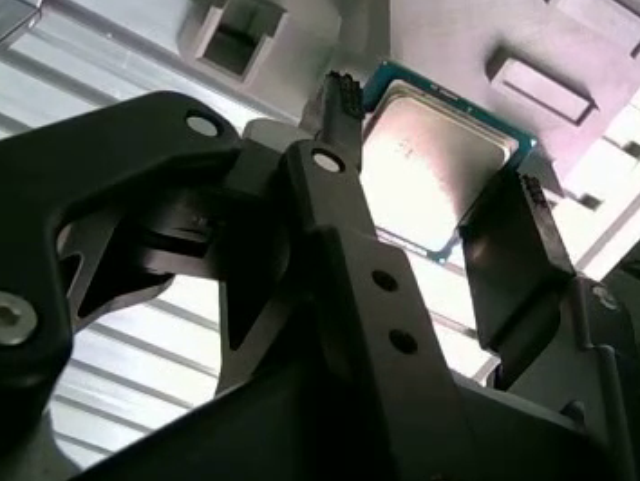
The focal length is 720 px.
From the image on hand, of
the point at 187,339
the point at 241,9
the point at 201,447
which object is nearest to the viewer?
the point at 201,447

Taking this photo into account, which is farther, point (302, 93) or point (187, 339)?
point (187, 339)

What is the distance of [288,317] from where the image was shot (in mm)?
96

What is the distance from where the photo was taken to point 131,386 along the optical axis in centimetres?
51.8

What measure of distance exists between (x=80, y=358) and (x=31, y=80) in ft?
0.668

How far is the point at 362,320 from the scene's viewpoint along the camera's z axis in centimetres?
8.0

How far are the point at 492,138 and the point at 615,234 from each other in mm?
312

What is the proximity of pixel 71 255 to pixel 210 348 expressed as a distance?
409 millimetres

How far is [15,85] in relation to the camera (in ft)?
1.277

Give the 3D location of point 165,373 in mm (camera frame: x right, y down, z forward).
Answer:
(-106, 92, 509)

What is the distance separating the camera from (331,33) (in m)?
0.353

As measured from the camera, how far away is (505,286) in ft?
0.443

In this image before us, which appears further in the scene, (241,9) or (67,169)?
(241,9)

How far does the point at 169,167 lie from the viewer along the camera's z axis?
0.098 meters

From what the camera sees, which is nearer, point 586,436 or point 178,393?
point 586,436

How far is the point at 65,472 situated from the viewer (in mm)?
69

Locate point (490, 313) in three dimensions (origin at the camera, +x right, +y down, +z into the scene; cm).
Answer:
(3.3, 1.4, 13.7)

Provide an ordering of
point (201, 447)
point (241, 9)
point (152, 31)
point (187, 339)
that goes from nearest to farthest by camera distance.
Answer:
1. point (201, 447)
2. point (241, 9)
3. point (152, 31)
4. point (187, 339)

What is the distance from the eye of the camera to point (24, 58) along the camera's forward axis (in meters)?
0.380

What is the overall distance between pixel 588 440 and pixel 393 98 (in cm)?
7.5

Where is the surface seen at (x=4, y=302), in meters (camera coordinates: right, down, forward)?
(-0.029, 0.006, 0.069)

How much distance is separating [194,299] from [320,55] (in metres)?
0.189

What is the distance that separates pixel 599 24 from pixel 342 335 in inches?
12.02
